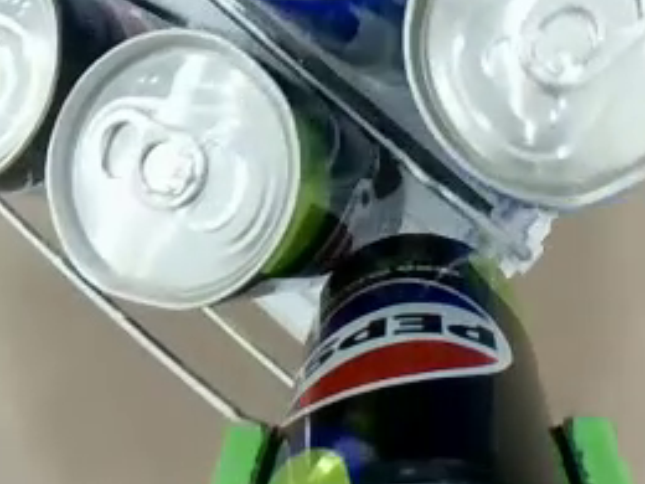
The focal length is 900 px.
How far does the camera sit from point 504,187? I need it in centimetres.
13.9
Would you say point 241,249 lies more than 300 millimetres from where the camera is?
No.
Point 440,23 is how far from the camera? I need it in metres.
0.137
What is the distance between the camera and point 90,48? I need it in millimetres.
183
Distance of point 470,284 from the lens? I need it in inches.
6.6
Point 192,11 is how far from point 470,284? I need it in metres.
0.163
